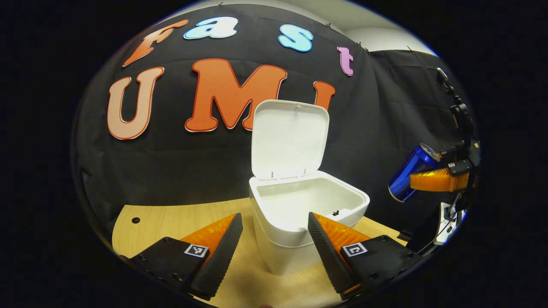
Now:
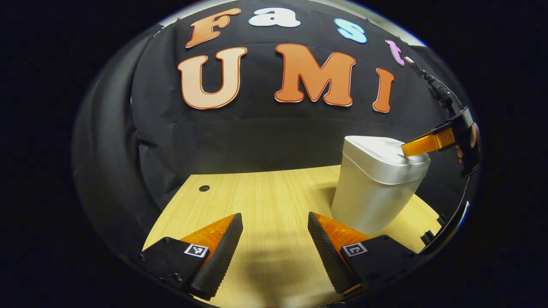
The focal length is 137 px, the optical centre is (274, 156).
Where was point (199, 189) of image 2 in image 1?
[132, 220]
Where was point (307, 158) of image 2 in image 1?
[228, 190]
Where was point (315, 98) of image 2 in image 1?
[231, 125]
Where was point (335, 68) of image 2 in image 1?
[259, 85]
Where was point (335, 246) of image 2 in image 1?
on the gripper
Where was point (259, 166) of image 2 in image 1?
[179, 200]
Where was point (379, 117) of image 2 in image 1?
hidden
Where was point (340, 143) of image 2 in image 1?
hidden
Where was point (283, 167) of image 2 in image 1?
[204, 200]
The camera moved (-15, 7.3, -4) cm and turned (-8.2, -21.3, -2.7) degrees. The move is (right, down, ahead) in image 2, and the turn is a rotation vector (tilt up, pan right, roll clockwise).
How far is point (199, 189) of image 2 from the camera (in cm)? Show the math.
Match in image 1: (132, 220)
Lens distortion: too large to triangulate
Depth by eye ≈ 55.7 cm
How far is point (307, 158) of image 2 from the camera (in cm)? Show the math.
Match in image 1: (228, 190)
Lens distortion: too large to triangulate
Depth by eye ≈ 67.8 cm
